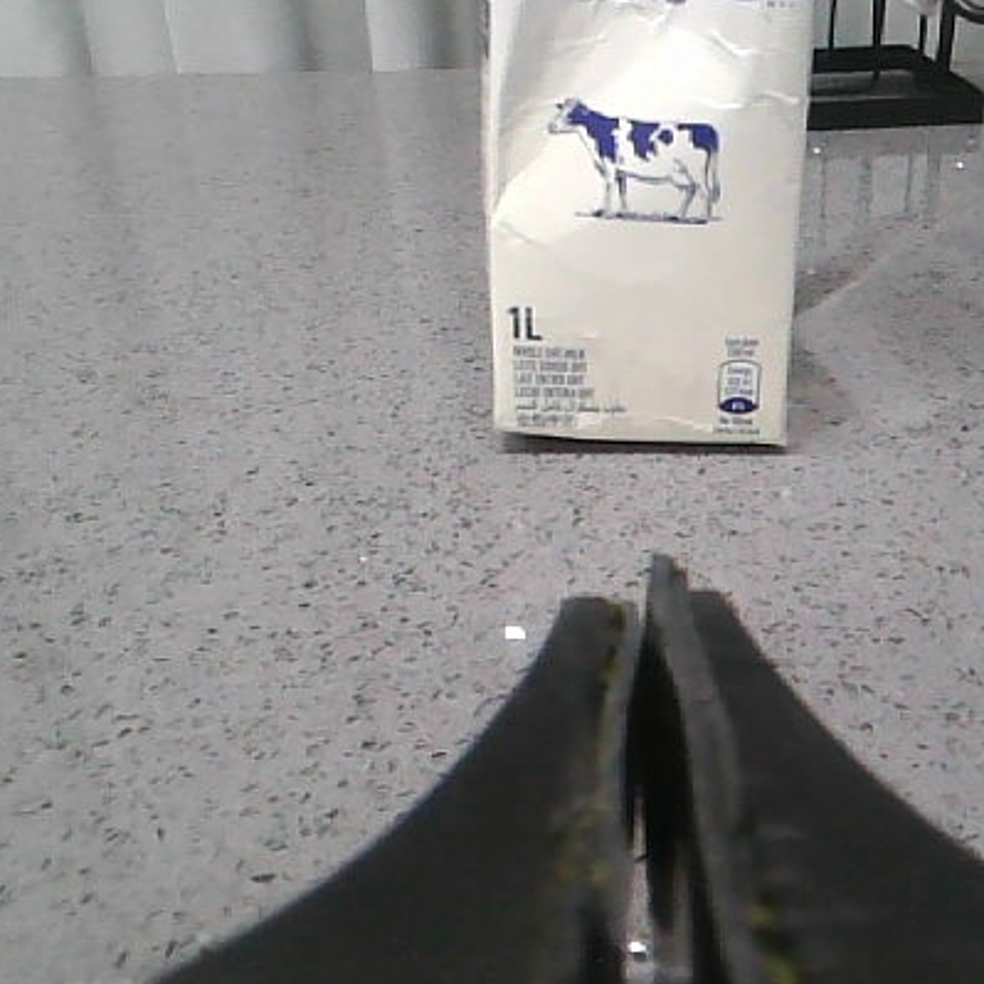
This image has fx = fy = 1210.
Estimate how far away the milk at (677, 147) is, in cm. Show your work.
Real span ≈ 7.1 cm
Endpoints: (487, 142), (802, 151)
Span in the image = √((802 − 487)² + (151 − 142)²) = 315 px
Distance = focal length × real span ÷ span in the image = 1210 × 7.1 ÷ 315 = 27.3 cm
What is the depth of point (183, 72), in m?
0.741
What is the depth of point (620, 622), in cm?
11.2
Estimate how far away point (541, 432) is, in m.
0.301
